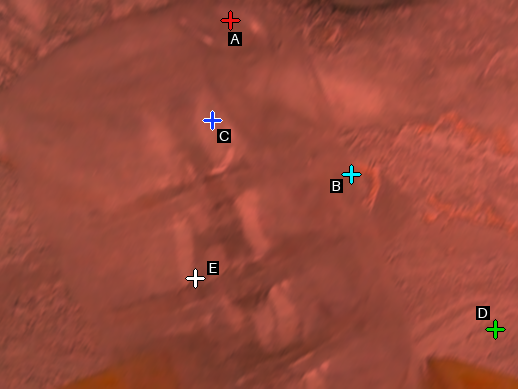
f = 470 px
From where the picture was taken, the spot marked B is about 4.5 inches away.
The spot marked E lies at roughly 4.0 inches from the camera.
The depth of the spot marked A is 4.4 inches.
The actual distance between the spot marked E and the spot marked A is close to 2.4 inches.
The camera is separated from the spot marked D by 4.6 inches.
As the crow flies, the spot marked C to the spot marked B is 1.4 inches.
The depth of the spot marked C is 4.3 inches.
